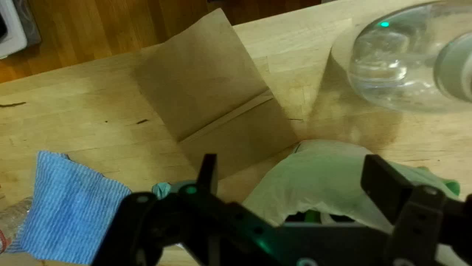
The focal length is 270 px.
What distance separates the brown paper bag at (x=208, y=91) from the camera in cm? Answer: 38.0
